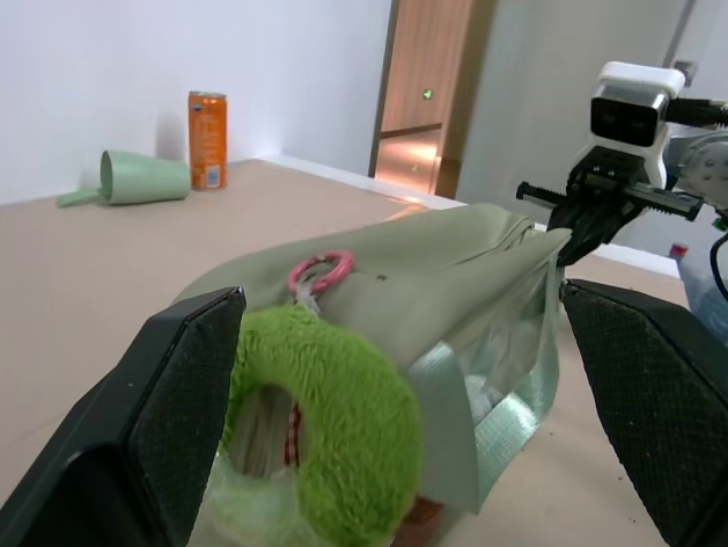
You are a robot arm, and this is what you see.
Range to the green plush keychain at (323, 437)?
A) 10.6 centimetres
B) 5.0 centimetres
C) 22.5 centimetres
A)
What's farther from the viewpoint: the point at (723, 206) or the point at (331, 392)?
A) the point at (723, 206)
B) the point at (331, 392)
A)
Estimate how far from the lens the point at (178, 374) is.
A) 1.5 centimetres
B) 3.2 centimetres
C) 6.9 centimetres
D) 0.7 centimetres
C)
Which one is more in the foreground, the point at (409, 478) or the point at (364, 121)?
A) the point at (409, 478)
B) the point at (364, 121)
A)
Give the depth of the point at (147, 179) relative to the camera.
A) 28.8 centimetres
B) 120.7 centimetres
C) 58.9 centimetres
C)
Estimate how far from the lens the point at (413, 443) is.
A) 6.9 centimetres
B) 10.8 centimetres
B)
